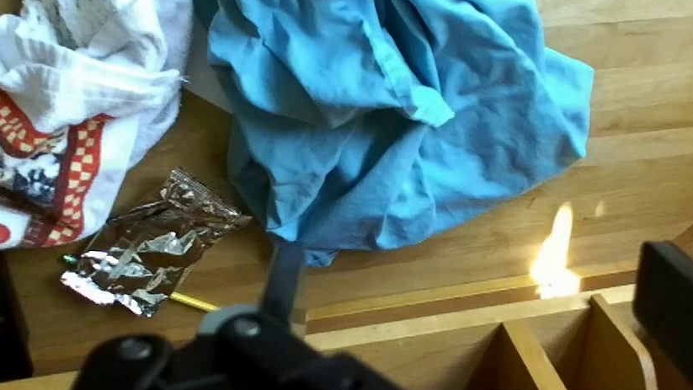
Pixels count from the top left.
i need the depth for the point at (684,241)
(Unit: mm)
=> 678 mm
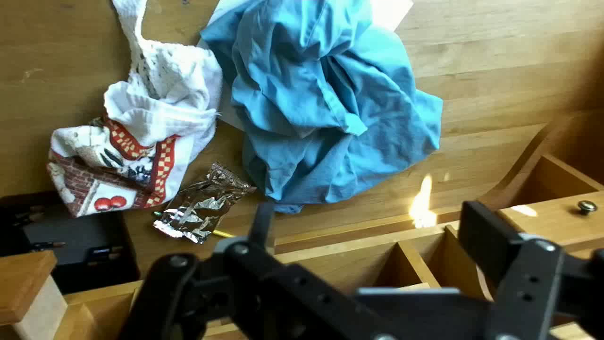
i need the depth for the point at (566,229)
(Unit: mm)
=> 447 mm
